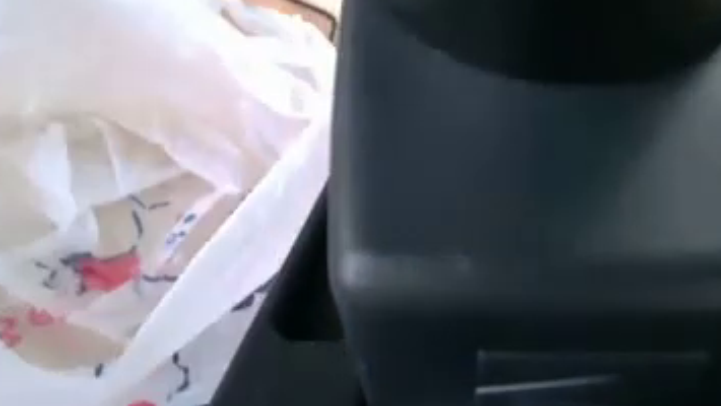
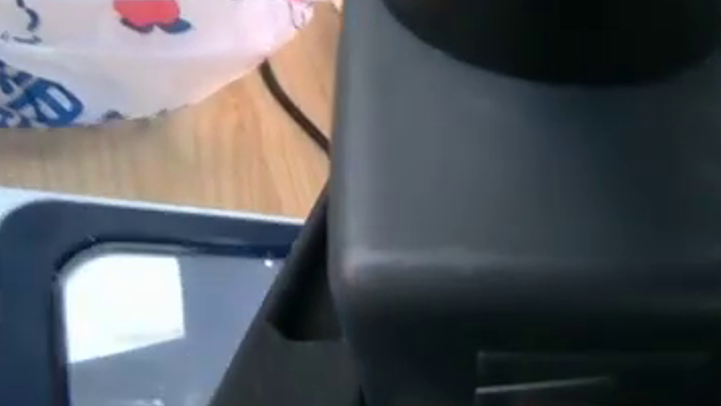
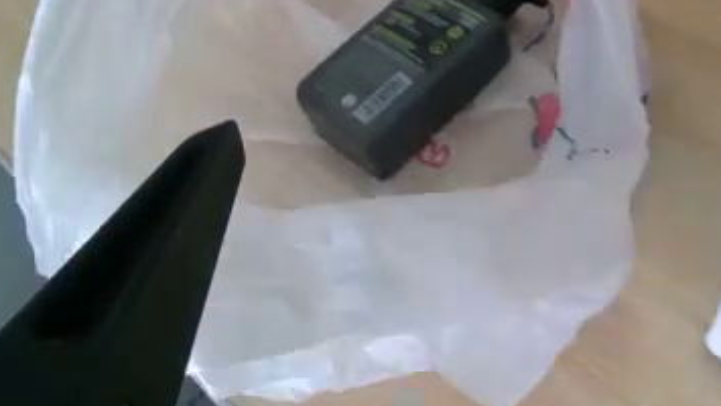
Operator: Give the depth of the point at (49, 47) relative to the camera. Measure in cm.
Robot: 27.9 cm.
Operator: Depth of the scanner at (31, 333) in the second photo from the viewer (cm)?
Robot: 11.9 cm.
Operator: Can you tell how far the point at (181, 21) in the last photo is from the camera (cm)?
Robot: 33.2 cm.
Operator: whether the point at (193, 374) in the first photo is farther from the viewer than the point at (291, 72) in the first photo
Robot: Nope.
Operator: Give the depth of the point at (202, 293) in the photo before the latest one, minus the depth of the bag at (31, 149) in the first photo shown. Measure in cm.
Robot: -18.0 cm.
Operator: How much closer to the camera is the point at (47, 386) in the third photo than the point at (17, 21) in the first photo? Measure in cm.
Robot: 27.0 cm.
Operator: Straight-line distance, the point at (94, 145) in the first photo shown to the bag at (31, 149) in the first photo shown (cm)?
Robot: 2.6 cm.
